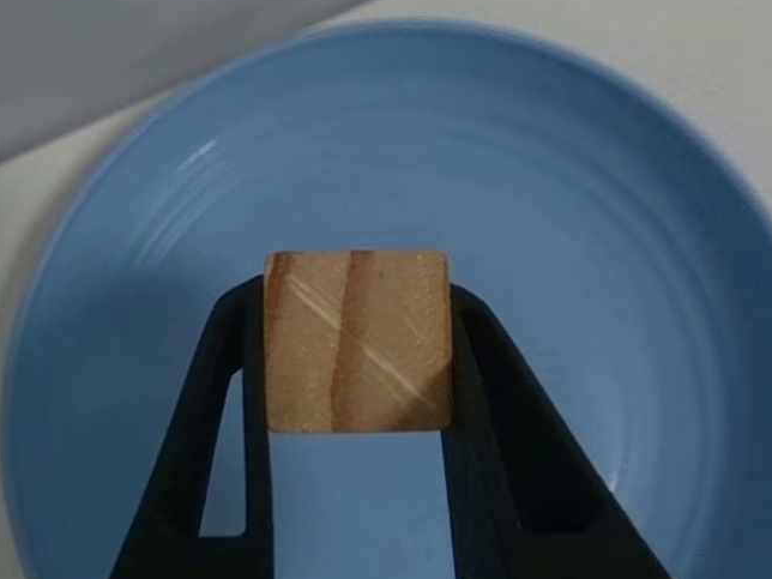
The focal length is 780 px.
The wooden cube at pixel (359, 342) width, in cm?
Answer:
2.7
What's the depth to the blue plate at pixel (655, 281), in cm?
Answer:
20.2
